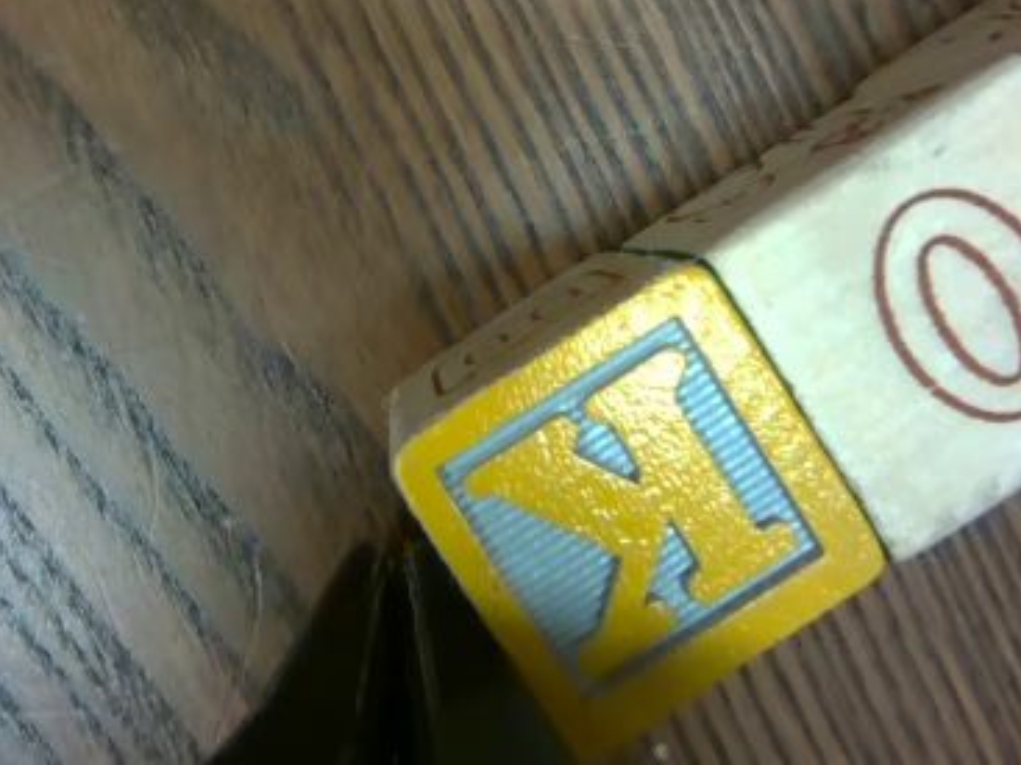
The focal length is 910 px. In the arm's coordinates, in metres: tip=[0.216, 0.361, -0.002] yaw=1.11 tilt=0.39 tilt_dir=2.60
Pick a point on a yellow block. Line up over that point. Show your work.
Yellow block: at (627, 490)
Going straight down, the gripper lands at: (388, 566)
Error right in the image ~ 0.020 m
Error up in the image ~ 0.016 m
Image right, in the arm's axes = (cos(yaw), sin(yaw)) = (cos(1.11), sin(1.11)) = (0.445, 0.896)
Image up, in the arm's axes = (-sin(yaw), cos(yaw)) = (-0.896, 0.445)
Move = error right * image right + error up * image up = 0.020 * (0.445, 0.896) + 0.016 * (-0.896, 0.445) = (-0.005, 0.025) m
Goal = tip + move = (0.216, 0.361) + (-0.005, 0.025) = (0.211, 0.386) m
Length of the move = sqrt((-0.005)**2 + 0.025**2) = 0.025 m
Lined up before the move (within 0.02 m)? 0.025 >= 0.02, so no
